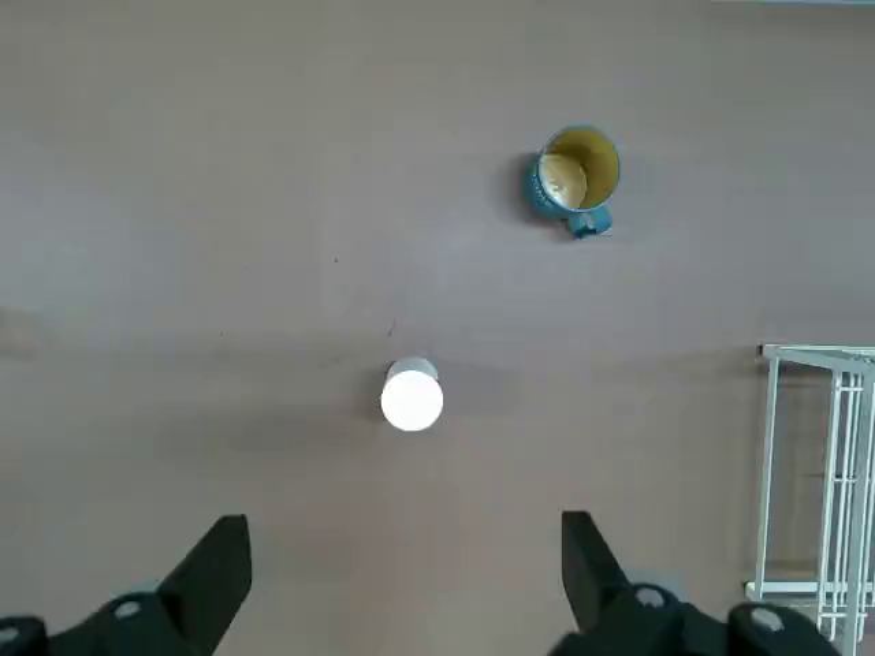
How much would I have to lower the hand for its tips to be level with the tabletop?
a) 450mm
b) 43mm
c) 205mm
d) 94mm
a)
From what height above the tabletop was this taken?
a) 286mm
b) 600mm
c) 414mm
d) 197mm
b)
